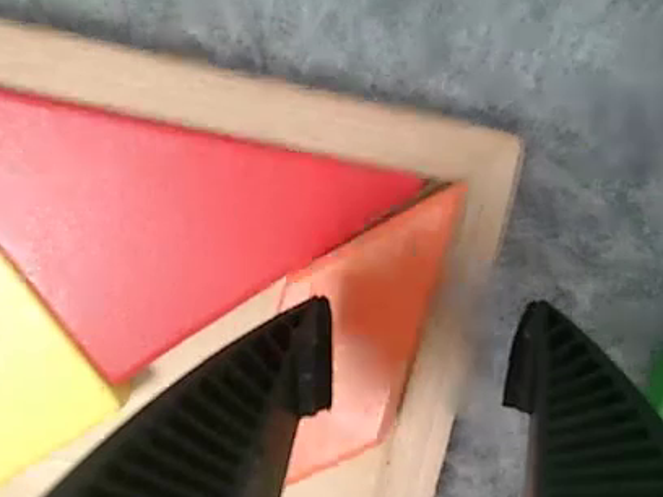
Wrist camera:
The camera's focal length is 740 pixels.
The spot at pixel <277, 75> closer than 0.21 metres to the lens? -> Yes
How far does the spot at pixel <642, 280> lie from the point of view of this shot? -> It's about 0.153 metres away.
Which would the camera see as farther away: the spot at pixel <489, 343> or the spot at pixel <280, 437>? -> That's the spot at pixel <489, 343>.
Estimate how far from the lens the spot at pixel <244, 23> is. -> Close to 0.142 metres.
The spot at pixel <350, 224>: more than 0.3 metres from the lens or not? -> No
